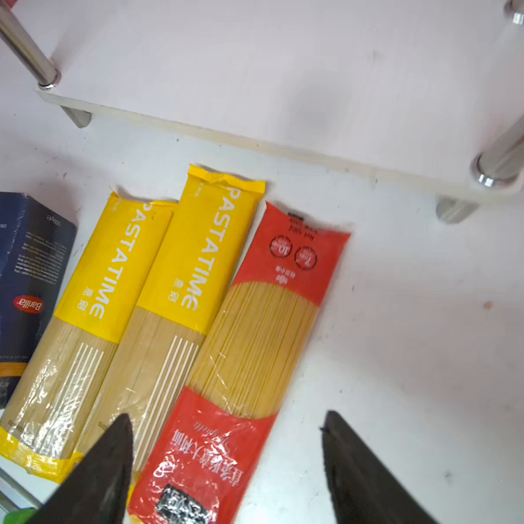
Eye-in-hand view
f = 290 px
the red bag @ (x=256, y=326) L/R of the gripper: right
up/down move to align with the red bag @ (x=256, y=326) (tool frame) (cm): 7.9 down
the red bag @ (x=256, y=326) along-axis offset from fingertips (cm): 14.7
